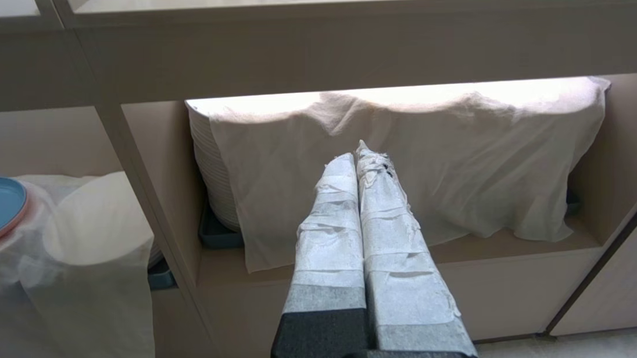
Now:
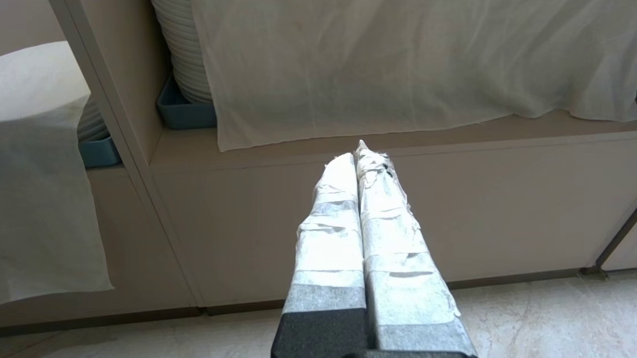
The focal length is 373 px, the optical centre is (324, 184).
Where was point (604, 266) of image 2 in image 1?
[552, 332]
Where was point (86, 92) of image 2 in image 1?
[150, 234]
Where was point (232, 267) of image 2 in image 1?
[253, 344]
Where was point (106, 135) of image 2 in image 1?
[165, 265]
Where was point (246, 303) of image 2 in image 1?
out of view
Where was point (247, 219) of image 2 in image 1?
[266, 315]
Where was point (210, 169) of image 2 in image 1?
[240, 287]
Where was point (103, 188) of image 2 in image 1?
[162, 303]
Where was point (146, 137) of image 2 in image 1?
[194, 265]
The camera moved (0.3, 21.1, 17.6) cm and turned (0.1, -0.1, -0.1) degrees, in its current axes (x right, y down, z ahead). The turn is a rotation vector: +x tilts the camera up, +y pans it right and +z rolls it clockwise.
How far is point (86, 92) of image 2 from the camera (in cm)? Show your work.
In image 1: (150, 234)
Lens distortion: small
Without the rotation = (150, 234) rotated by (-0.1, 0.1, 0.1) degrees = (151, 234)
Parallax in y = 234 - 92 = 142 px
Pixels from centre = 234 - 184 = 50 px
Depth = (focal length · move down - pixels from centre · move ahead) / parallax = (373 · 21.1 - 50 · 17.6) / 142 = (7870.3 - 880) / 142 = 6990.3 / 142 = 49.2 cm
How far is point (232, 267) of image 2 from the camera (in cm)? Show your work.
In image 1: (253, 344)
Lens distortion: small
Without the rotation = (253, 344) rotated by (-0.1, 0.1, 0.1) degrees = (253, 345)
Parallax in y = 345 - 267 = 78 px
Pixels from centre = 345 - 184 = 161 px
Depth = (focal length · move down - pixels from centre · move ahead) / parallax = (373 · 21.1 - 161 · 17.6) / 78 = (7870.3 - 2833.6) / 78 = 5036.7 / 78 = 64.6 cm
